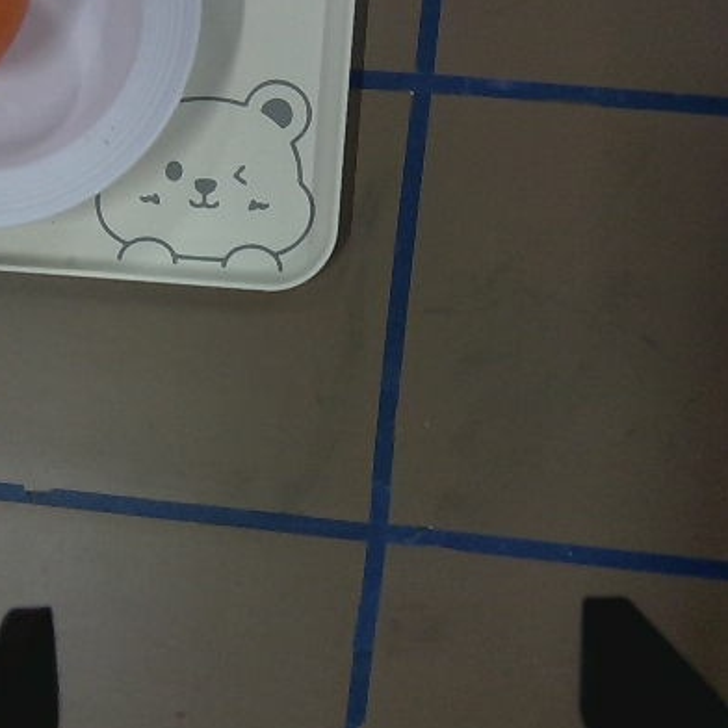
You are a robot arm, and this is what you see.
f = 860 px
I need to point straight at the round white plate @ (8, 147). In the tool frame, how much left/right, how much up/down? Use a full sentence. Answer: Aligning the claw with the round white plate @ (8, 147) in the gripper frame takes 0.143 m left and 0.111 m up.
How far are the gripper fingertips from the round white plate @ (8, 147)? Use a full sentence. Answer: Measured at the fingertips, my distance to the round white plate is 0.366 m.
